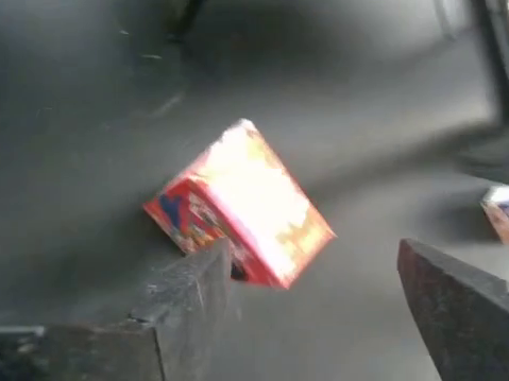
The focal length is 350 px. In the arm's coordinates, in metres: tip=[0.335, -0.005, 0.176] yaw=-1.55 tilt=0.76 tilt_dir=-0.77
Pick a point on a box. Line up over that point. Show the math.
Box: at (244, 201)
Going straight down, the gripper lands at: (168, 250)
Offset right in the image ≈ 0.001 m
Offset up in the image ≈ 0.023 m
Image right, in the arm's axes = (cos(yaw), sin(yaw)) = (cos(-1.55), sin(-1.55)) = (0.021, -1.000)
Image up, in the arm's axes = (-sin(yaw), cos(yaw)) = (1.000, 0.021)
Move = offset right × image right + offset up × image up = 0.001 × (0.021, -1.000) + 0.023 × (1.000, 0.021) = (0.023, -0.001) m
Goal = tip + move = (0.335, -0.005) + (0.023, -0.001) = (0.358, -0.006) m
Length of the move = √(0.023² + (-0.001)²) = 0.023 m
Already lined up (within 0.02 m)? 0.023 ≥ 0.02, so no
